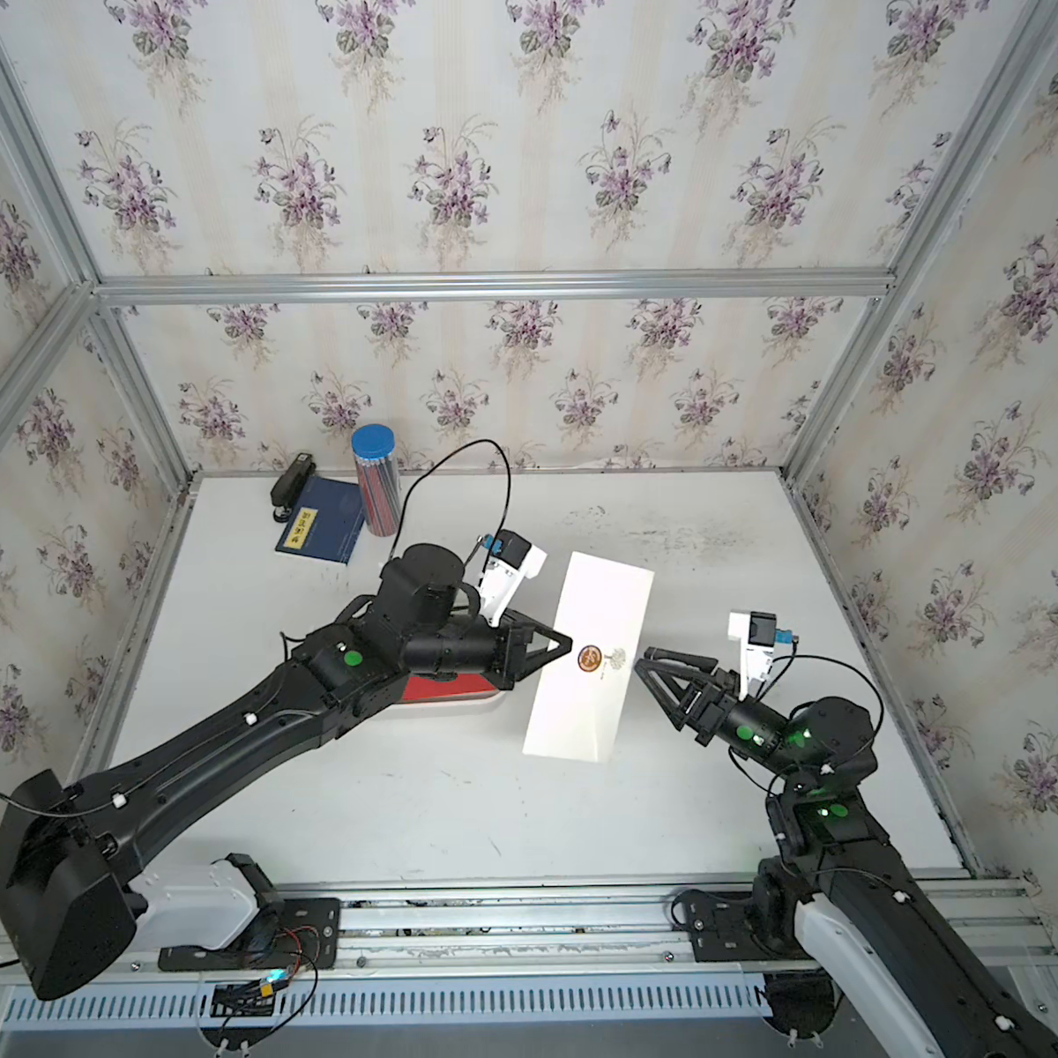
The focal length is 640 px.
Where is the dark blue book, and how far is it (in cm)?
(328, 516), 115.4 cm
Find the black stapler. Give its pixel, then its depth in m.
(287, 488), 1.146 m
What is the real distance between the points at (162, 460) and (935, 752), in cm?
135.2
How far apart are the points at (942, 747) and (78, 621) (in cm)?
127.1
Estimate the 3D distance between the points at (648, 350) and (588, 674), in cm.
63.3
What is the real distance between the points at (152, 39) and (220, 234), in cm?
22.8
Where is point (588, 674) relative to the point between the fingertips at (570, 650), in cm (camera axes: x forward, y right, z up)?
1.7, 2.2, -3.0
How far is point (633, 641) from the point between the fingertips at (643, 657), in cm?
4.1
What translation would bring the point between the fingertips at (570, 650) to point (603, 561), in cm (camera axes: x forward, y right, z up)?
1.4, 3.7, 9.3
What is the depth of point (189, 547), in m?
1.123
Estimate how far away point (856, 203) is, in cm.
90.7
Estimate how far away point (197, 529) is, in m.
1.153
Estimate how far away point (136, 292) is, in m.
0.957
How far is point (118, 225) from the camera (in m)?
0.905
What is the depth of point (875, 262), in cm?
96.5
